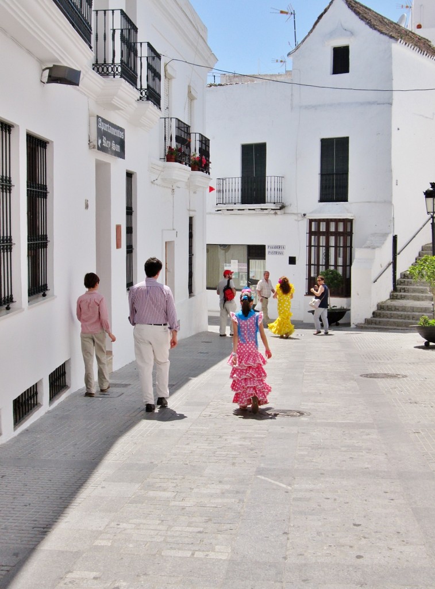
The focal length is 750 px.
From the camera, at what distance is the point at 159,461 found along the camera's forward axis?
21.5 feet

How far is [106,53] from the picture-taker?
11.1 m

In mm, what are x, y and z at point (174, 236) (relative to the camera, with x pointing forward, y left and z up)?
(16688, 965, 1306)

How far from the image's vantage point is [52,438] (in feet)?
24.2

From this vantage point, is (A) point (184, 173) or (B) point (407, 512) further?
(A) point (184, 173)

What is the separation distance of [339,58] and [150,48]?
1349 cm

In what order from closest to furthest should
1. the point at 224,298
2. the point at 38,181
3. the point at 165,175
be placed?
the point at 38,181 < the point at 165,175 < the point at 224,298

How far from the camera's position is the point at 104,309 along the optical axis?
9.15 meters

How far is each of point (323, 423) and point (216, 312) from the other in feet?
63.3

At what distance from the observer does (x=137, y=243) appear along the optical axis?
1335 centimetres

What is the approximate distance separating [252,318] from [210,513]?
370 centimetres

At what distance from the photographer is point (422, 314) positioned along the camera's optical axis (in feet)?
68.5

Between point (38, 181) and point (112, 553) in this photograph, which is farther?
point (38, 181)

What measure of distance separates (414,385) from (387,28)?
17447mm

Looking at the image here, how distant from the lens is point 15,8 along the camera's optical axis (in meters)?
6.53

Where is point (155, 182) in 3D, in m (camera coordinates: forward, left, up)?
(14.75, 1.23, 2.21)

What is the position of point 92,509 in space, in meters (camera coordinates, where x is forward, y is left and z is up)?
(5.38, 0.90, -1.55)

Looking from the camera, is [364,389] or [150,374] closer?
[150,374]

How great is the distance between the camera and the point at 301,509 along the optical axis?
5363 millimetres

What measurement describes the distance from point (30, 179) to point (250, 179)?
1860 cm

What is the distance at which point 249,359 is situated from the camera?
8.69 meters

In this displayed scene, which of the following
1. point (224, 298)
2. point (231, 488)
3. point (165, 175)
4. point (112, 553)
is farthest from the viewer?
point (224, 298)

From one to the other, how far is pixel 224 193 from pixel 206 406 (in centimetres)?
1847
